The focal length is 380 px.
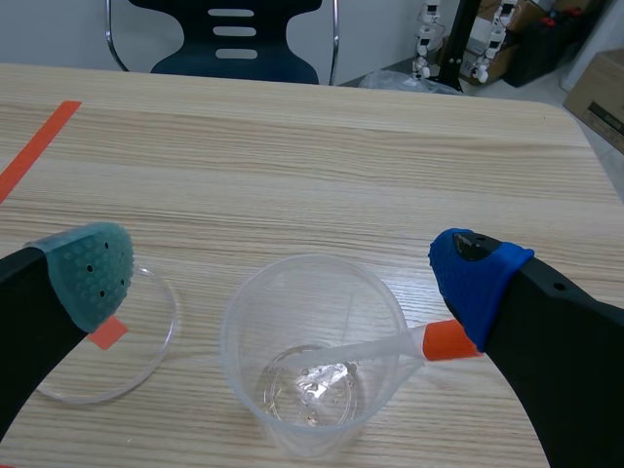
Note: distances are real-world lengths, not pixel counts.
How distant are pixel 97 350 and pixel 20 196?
0.551 feet

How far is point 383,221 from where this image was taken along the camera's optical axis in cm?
30.6

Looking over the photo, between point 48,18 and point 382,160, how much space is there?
39.14 inches

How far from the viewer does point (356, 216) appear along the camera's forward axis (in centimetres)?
30.8

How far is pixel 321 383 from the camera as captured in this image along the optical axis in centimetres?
22.9

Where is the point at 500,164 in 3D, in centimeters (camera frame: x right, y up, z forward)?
(16.9, 6.3, 35.1)

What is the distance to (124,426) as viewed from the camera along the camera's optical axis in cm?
21.1

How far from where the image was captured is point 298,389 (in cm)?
22.6

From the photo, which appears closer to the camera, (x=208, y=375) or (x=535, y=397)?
(x=535, y=397)

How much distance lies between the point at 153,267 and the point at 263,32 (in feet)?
2.799

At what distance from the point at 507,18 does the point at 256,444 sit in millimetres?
1673

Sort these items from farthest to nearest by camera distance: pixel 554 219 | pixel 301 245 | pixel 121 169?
pixel 121 169
pixel 554 219
pixel 301 245

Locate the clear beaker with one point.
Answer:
(229, 332)

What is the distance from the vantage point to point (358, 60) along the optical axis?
1528 millimetres

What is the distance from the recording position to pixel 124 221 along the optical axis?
0.979 ft

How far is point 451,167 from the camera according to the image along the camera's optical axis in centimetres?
34.6

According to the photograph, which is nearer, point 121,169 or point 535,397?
point 535,397

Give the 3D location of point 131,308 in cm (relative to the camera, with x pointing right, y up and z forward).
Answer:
(-12.5, -5.1, 25.4)
